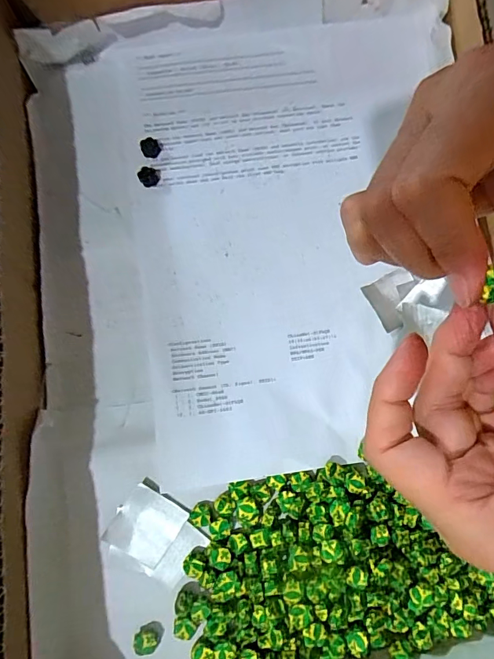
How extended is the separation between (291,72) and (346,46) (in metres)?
0.044

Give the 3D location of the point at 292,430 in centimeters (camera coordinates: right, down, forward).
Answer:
(2.8, 6.2, 25.4)

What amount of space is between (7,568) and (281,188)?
10.23 inches

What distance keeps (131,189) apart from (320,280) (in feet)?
0.441

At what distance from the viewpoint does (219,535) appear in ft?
0.765

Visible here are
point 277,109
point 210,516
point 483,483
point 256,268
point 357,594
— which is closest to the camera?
point 483,483

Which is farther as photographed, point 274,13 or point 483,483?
point 274,13

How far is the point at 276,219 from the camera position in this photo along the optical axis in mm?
298

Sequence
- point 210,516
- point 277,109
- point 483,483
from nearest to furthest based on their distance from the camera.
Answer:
point 483,483 < point 210,516 < point 277,109

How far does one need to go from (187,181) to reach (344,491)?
220 mm

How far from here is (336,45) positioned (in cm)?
33.1

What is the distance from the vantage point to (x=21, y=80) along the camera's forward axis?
303 millimetres

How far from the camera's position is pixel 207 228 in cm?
29.7

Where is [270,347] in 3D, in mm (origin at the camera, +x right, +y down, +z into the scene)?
(16, 14, 275)

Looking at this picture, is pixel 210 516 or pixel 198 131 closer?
pixel 210 516

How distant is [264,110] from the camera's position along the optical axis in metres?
0.322

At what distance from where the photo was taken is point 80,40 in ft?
1.064

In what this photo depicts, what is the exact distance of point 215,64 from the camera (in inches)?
13.13

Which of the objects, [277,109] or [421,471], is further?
[277,109]

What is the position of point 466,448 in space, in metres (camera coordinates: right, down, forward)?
(0.080, 0.044, 0.147)

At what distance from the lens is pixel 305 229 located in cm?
29.6

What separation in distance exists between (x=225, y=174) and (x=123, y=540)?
23.4 cm

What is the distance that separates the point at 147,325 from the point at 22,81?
0.533 feet
